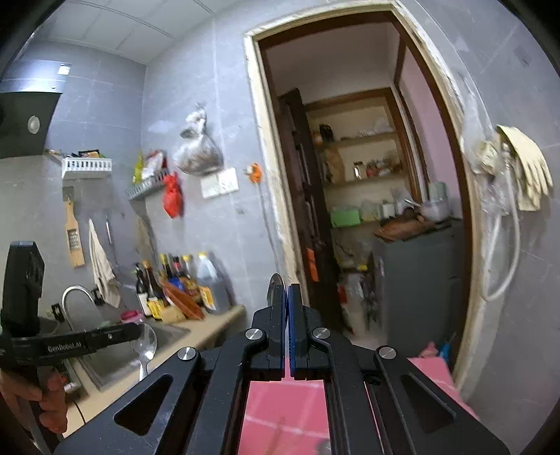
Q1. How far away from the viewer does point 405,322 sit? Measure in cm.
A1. roughly 96.7 cm

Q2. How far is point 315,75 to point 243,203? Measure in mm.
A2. roughly 1754 mm

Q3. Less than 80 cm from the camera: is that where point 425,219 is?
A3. no

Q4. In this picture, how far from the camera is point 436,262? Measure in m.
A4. roughly 0.868 m

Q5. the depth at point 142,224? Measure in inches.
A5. roughly 37.3 in

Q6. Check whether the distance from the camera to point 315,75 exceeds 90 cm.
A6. yes

